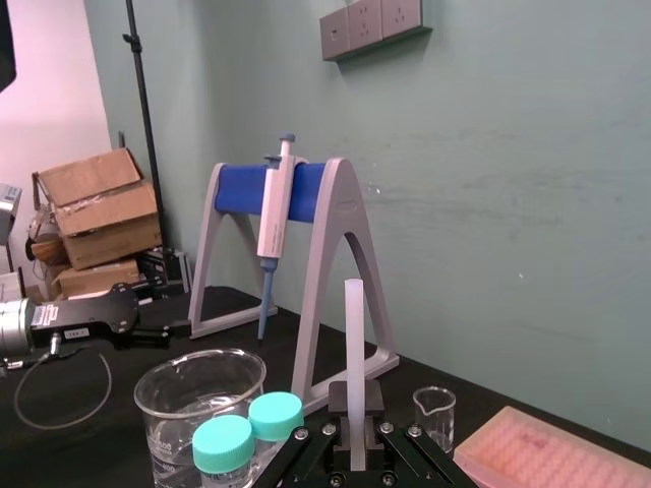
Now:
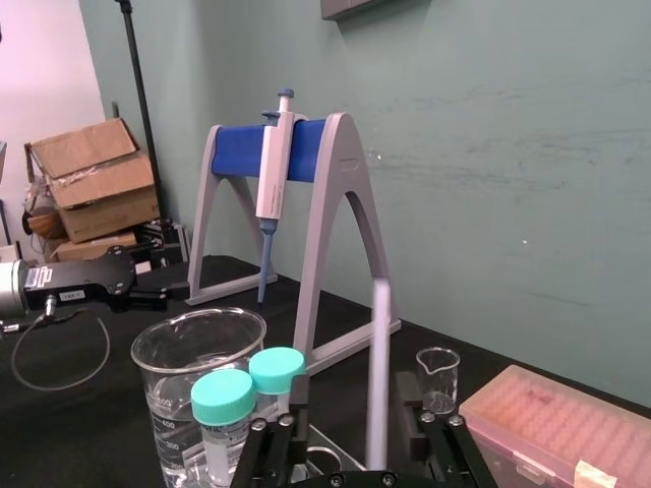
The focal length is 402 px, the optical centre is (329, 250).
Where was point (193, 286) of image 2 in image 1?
[194, 319]
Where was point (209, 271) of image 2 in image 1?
[210, 303]
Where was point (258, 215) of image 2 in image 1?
[260, 253]
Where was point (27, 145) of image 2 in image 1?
[35, 175]
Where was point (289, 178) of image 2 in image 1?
[289, 218]
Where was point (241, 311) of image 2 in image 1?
[242, 353]
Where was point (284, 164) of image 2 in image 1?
[285, 205]
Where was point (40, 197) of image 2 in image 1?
[44, 224]
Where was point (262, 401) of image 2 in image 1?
[261, 446]
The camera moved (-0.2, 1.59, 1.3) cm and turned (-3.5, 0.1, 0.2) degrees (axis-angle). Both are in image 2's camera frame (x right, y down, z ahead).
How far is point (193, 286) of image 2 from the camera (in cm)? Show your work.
Same point in image 1: (194, 319)
Lens distortion: small
Corrected for the turn = (194, 319) rotated by (3.5, -0.1, -0.2) degrees = (195, 294)
Shift in y = 294 - 286 = 8 px, too small to triangulate
Estimated depth ≈ 63.2 cm
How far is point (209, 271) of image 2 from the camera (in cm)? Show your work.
Same point in image 1: (210, 303)
Lens distortion: small
Corrected for the turn = (210, 303) rotated by (3.5, -0.1, -0.2) degrees = (210, 279)
Shift in y = 279 - 271 = 8 px, too small to triangulate
Estimated depth ≈ 79.7 cm
